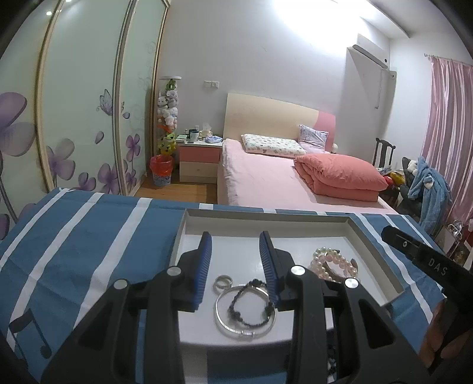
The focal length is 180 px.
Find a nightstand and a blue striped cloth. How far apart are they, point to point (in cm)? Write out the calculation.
Nightstand: at (199, 157), depth ≈ 187.6 cm
Blue striped cloth: at (130, 244), depth ≈ 23.6 cm
Difference across the image ≈ 50.1 cm
Depth difference = 187.6 - 23.6 = 164.0 cm
Distance = √(difference across the image² + depth difference²) = √(50.1² + 164.0²) = 171.5 cm
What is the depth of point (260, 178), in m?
1.284
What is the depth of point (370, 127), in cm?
219.0
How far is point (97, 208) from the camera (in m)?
0.292
